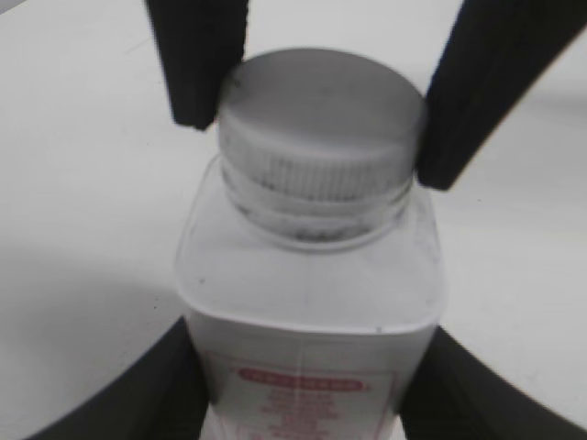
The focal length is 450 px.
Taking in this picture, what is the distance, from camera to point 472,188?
0.222 meters

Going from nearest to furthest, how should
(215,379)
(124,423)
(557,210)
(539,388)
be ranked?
(124,423) → (215,379) → (539,388) → (557,210)

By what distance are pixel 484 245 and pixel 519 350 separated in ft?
0.157

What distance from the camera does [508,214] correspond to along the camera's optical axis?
8.37 inches

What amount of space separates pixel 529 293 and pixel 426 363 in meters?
0.115

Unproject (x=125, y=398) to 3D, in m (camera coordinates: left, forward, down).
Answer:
(0.029, 0.077, 0.033)

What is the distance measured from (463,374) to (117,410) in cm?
6.1

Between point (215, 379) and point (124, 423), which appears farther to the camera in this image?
point (215, 379)

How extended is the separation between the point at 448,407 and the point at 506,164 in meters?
0.189

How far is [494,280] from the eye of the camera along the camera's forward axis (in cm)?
18.6

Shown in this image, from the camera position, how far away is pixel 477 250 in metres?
0.195

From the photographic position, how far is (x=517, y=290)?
0.184 meters

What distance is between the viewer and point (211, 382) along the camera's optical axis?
0.100 metres

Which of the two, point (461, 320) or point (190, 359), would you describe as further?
point (461, 320)

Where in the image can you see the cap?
[321, 115]

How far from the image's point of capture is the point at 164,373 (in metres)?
0.085

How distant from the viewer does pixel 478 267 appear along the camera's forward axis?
189mm

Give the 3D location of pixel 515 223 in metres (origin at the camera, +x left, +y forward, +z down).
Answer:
(-0.101, 0.210, 0.007)
